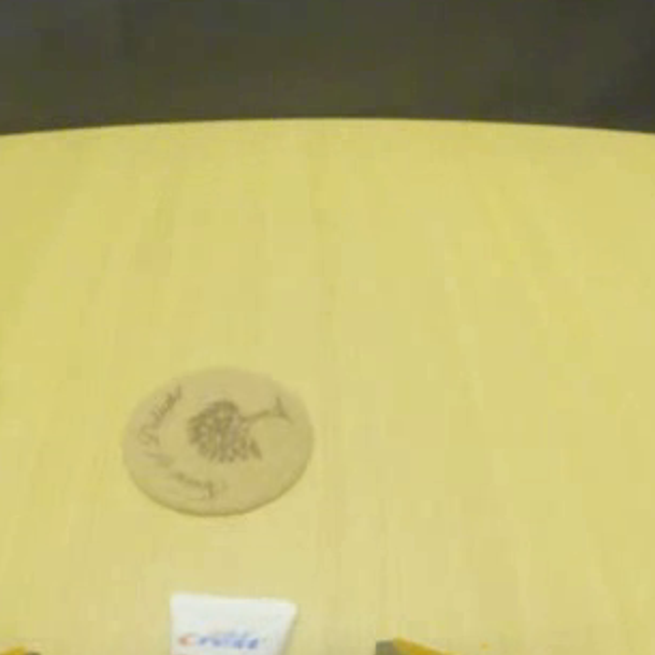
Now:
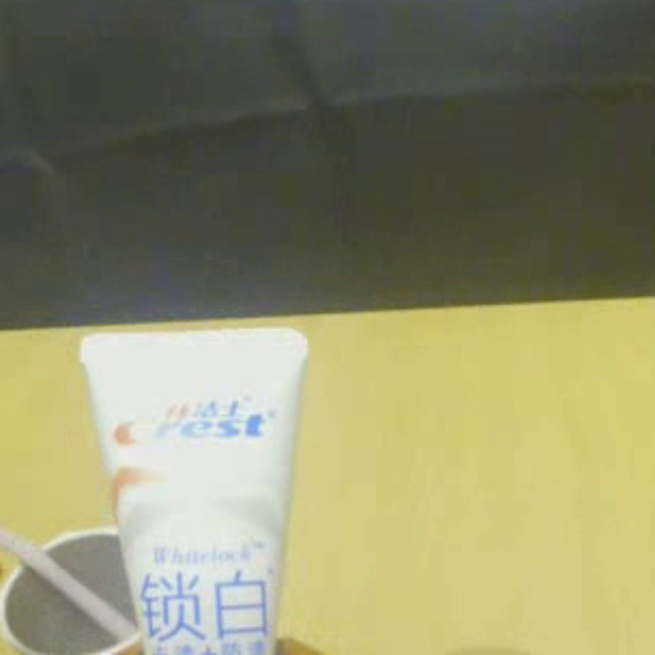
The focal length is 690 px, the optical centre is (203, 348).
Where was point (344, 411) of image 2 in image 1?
[112, 201]
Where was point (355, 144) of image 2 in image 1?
out of view
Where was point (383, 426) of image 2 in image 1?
[140, 211]
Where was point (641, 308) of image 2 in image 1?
[396, 131]
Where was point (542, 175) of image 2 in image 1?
[311, 17]
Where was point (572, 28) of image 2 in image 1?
out of view
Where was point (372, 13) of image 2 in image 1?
out of view
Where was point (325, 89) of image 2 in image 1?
out of view
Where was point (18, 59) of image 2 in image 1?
out of view
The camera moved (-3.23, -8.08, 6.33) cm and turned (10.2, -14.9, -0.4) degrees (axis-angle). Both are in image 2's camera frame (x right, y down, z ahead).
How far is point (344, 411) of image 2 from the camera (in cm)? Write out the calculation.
Match in image 1: (112, 201)
Lens distortion: too large to triangulate
Depth by eye ≈ 46.5 cm
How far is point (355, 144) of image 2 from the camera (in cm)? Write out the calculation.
Match in image 1: out of view, so can't triangulate
Depth by eye ≈ 57.8 cm
